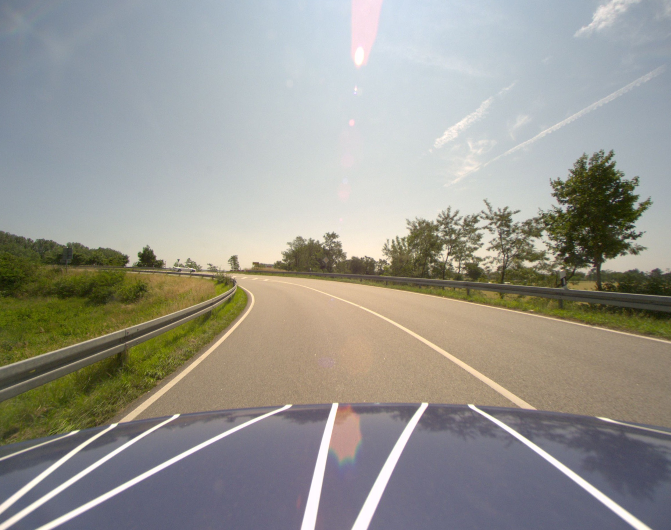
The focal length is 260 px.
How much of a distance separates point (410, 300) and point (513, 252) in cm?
1264

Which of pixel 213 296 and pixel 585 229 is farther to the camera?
pixel 213 296

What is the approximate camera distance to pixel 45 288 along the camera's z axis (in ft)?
135

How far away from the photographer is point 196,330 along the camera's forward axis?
7045mm

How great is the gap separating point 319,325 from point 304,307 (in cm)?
360

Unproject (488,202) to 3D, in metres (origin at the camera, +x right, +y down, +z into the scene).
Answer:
(10.47, -4.26, 18.30)

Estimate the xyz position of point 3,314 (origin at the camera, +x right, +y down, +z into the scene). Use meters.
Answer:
(-32.27, 4.81, 25.57)

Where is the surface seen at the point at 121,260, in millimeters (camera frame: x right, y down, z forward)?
(-61301, -1283, 75683)

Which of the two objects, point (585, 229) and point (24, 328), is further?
point (24, 328)

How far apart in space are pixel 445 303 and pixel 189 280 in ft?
94.0

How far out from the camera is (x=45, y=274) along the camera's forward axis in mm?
43910

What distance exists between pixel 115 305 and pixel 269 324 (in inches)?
1393

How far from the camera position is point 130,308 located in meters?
28.0

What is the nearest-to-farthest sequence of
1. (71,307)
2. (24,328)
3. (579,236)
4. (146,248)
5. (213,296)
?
(579,236) < (213,296) < (24,328) < (71,307) < (146,248)

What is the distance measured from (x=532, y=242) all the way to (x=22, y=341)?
3515 cm

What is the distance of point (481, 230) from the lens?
1947cm

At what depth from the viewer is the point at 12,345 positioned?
1614 centimetres

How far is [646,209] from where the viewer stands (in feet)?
35.0

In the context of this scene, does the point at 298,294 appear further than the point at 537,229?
No

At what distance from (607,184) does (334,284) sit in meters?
17.3

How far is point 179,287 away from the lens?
28.8 meters

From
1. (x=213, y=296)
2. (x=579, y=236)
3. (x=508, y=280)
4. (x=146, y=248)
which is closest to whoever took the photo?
(x=579, y=236)

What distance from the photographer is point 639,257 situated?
11.3 metres
